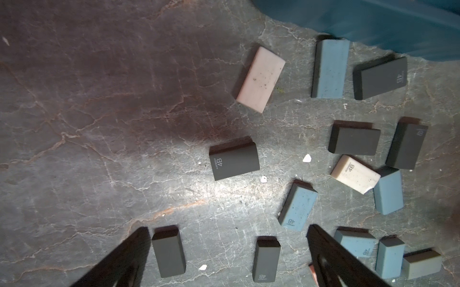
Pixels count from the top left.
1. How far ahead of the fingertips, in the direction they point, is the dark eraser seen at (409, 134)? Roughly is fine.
8 cm along the approach axis.
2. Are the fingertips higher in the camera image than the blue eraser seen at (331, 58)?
Nope.
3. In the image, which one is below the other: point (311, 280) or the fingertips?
In the image, point (311, 280) is below the fingertips.
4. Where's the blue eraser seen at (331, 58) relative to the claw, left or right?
Right!
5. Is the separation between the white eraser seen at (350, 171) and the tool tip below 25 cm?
Yep
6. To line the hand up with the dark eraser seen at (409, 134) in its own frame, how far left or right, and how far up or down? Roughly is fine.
Shift 18 cm to the right and 2 cm up.
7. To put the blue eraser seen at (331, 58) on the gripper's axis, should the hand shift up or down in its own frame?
For pointing at the blue eraser seen at (331, 58), the required vertical shift in the end effector's frame is up.
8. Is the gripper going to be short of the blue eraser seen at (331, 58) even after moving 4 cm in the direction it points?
Yep
